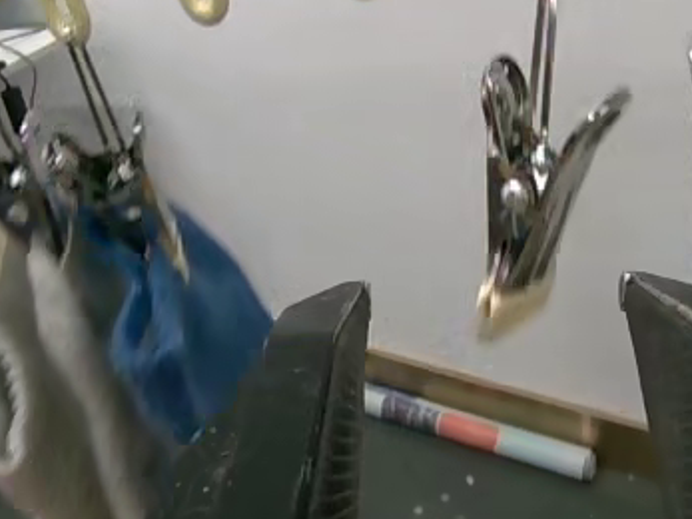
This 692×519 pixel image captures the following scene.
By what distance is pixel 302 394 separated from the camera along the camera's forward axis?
7.3 centimetres

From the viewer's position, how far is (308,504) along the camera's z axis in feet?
0.21

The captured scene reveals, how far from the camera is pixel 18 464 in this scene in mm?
238

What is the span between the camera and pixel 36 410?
0.24 m

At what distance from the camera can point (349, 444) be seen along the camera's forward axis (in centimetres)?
8.0

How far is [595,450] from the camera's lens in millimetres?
1177

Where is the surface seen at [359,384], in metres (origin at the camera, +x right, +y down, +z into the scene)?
(0.002, 0.015, 0.093)

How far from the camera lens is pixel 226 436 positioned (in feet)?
0.24

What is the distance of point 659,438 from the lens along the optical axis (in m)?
0.09

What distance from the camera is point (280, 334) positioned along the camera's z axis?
0.09 meters
